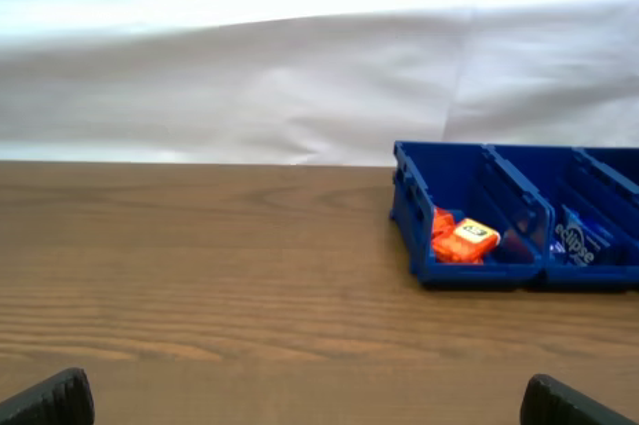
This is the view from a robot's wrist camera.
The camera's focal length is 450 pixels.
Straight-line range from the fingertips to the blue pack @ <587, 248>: 41.3 centimeters.
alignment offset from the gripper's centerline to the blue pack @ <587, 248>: Right: 24.8 centimeters and down: 11.9 centimeters.
